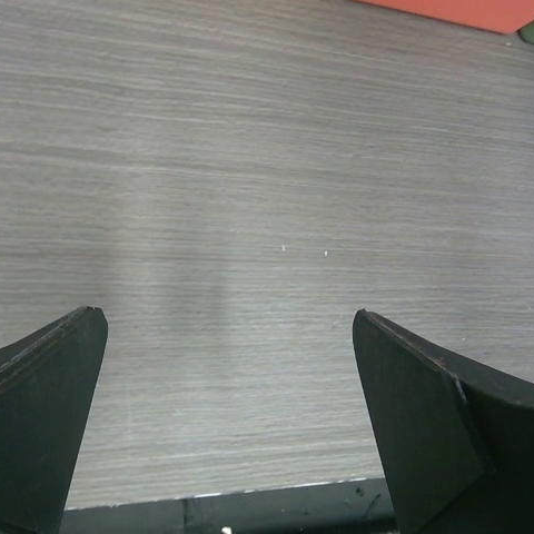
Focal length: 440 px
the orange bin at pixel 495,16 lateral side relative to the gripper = right
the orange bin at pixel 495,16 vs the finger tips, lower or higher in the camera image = higher
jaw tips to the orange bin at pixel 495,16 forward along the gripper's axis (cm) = 30.8
